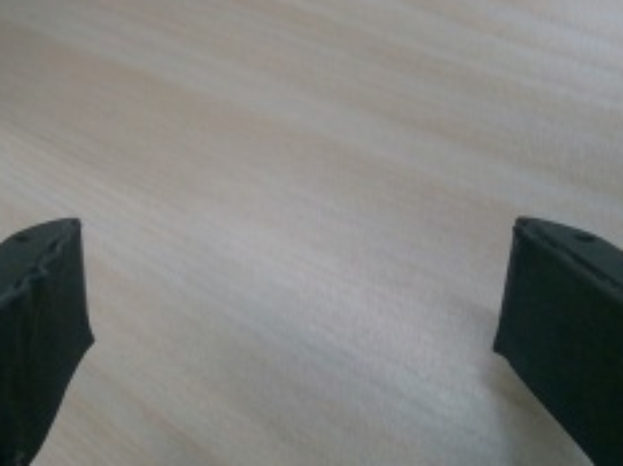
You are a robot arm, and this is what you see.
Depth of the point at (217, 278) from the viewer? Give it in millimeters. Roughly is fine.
Approximately 136 mm
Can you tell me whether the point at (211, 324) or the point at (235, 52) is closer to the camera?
The point at (211, 324)
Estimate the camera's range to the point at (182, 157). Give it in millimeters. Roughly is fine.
Approximately 155 mm
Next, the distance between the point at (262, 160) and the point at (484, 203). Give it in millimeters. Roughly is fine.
Approximately 54 mm
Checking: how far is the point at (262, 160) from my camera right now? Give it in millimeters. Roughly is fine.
Approximately 151 mm
